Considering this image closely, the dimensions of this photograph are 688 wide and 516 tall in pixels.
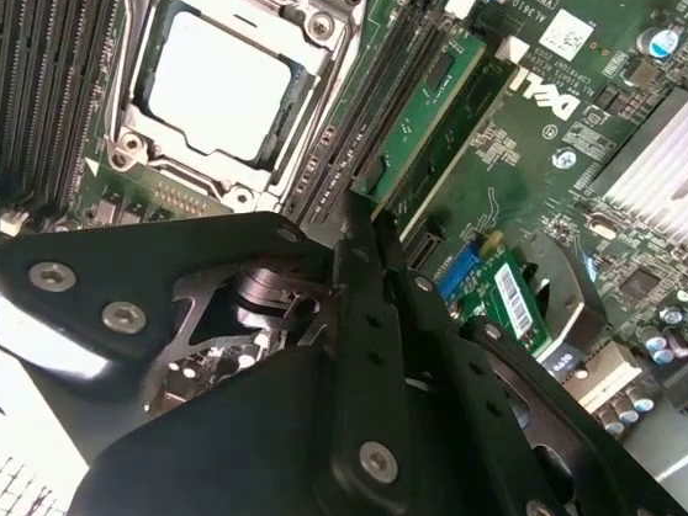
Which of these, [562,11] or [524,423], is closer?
[524,423]

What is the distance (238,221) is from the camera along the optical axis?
11.2 cm

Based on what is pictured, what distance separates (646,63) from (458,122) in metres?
0.064

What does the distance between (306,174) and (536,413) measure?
118 mm

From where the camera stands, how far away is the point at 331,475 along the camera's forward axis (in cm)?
6.3

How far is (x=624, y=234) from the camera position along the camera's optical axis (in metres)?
0.193

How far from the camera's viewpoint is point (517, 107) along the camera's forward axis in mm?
171

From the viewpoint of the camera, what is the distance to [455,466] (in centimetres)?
8.0

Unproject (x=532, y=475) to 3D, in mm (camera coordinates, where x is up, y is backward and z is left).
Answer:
(-34, -76, -29)

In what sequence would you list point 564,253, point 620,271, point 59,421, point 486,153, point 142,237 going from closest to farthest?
1. point 59,421
2. point 142,237
3. point 564,253
4. point 486,153
5. point 620,271

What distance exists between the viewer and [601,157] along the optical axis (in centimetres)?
17.8

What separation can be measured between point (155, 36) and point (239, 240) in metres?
0.101

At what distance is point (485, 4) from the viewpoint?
150 mm

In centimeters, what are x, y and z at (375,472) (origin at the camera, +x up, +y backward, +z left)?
(-2.8, -6.4, -0.4)

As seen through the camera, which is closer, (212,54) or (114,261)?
(114,261)

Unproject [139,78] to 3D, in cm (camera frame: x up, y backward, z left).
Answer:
(6.5, -17.2, 7.4)

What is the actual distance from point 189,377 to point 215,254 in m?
0.165

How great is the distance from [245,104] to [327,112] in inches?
1.14

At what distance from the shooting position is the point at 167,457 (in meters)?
0.061

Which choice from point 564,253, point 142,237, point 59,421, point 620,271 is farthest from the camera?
point 620,271

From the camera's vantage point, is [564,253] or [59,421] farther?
[564,253]

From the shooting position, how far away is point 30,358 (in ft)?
0.226

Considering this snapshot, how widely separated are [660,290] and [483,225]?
0.080 metres
